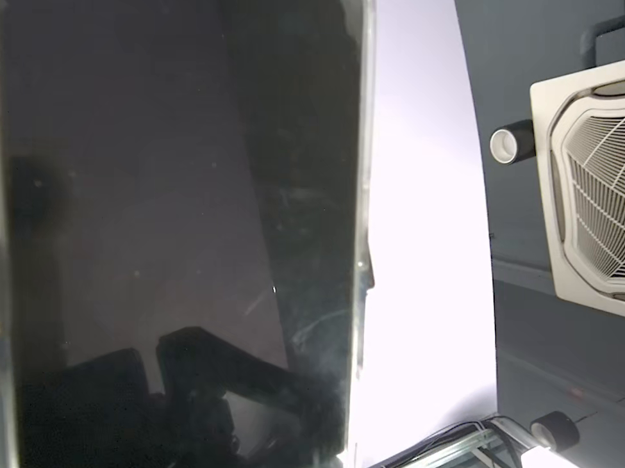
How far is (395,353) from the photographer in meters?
0.773

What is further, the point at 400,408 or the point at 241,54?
the point at 400,408

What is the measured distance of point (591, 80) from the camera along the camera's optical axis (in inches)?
48.73

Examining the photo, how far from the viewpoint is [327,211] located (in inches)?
3.61

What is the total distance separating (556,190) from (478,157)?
74.2 cm

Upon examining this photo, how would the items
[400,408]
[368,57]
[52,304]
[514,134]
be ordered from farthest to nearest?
[514,134] → [400,408] → [368,57] → [52,304]

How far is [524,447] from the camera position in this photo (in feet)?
2.263

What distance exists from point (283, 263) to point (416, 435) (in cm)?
76.0

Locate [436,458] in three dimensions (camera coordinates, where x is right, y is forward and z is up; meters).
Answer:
(0.183, 0.682, -0.321)

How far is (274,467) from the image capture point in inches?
3.52

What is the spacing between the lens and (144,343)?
0.239 ft

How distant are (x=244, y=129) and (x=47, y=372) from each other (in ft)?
0.172

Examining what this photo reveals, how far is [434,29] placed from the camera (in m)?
0.773

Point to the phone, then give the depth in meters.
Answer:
(175, 203), 0.074 meters

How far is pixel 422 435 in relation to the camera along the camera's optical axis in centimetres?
75.8

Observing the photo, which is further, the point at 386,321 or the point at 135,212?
the point at 386,321

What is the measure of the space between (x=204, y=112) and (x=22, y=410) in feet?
0.184

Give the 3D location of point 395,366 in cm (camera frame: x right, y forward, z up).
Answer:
(13.8, 77.1, -21.6)
